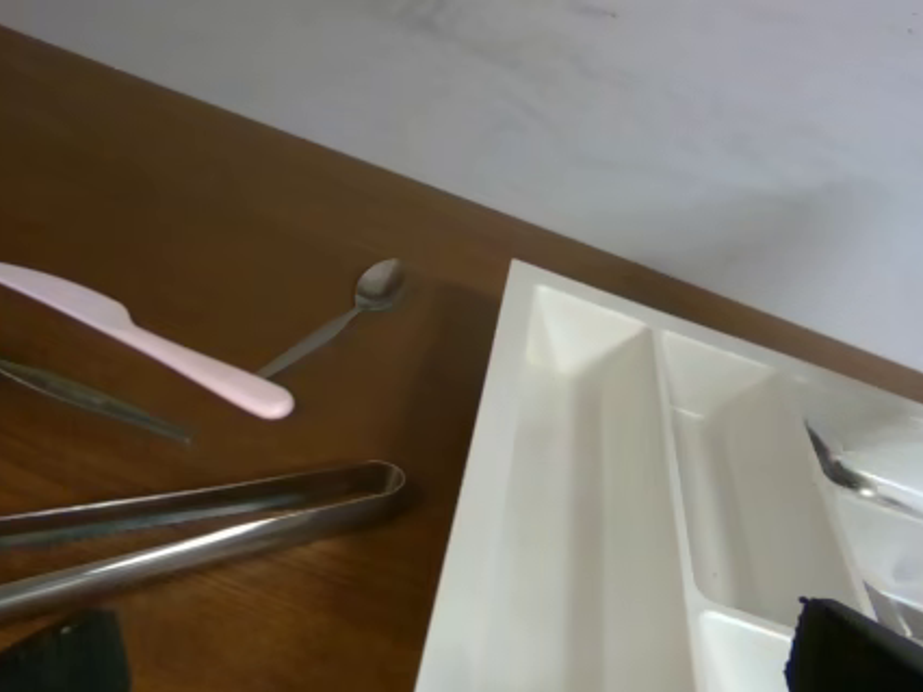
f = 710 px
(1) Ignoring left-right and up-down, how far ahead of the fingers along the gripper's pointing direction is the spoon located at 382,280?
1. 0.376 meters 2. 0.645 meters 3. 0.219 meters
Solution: 1. 0.376 meters
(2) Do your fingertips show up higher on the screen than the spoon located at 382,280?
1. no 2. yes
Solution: 1. no
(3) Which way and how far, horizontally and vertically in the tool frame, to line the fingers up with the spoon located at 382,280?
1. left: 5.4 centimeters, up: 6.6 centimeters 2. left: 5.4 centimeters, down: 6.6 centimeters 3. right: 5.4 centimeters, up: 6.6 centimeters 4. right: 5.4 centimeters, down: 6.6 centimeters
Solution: 2. left: 5.4 centimeters, down: 6.6 centimeters
